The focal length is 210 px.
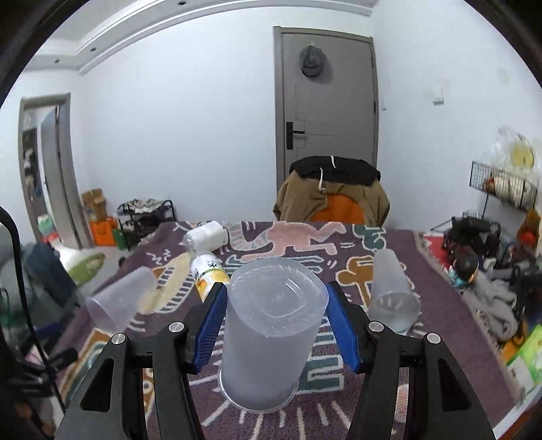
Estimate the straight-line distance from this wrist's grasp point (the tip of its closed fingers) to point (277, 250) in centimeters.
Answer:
39.4

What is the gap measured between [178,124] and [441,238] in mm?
2015

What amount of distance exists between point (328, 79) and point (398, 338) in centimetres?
187.9

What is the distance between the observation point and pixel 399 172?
1.262m

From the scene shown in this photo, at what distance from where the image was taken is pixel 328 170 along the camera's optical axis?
1.074m

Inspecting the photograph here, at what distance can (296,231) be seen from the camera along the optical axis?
1.849 ft

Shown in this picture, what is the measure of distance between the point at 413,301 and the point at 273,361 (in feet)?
0.811

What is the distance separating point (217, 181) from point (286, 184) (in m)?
0.919

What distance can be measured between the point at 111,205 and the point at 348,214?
2490 millimetres

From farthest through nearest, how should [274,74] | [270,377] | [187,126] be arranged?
[187,126]
[274,74]
[270,377]

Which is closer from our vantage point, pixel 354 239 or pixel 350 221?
pixel 354 239

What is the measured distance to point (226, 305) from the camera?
4.14 inches

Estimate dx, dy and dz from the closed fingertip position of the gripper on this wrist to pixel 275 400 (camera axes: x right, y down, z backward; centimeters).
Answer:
(0.0, 11.7, -1.6)

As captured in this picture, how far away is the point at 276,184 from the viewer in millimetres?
1794

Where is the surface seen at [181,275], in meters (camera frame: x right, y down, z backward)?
(-0.207, 0.095, -0.429)

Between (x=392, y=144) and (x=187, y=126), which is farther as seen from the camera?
(x=187, y=126)

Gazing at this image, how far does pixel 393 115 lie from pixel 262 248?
1467 millimetres

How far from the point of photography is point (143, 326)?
0.941 ft

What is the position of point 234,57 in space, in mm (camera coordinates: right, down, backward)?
(-340, -1490, -1280)

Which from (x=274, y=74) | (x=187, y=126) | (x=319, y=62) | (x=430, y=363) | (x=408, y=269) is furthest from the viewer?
(x=187, y=126)

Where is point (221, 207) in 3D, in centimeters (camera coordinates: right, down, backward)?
(-49.2, -23.6, -190.5)

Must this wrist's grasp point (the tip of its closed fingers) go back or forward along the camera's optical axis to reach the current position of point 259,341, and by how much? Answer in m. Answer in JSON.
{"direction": "back", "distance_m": 0.037}

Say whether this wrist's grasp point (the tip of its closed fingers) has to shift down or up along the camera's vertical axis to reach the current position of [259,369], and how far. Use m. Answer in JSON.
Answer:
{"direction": "down", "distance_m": 0.046}

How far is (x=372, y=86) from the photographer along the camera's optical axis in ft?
4.365

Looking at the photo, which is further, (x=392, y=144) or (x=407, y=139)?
(x=392, y=144)

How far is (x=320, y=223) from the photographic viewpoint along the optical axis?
22.41 inches

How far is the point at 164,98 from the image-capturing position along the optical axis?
1.425 m
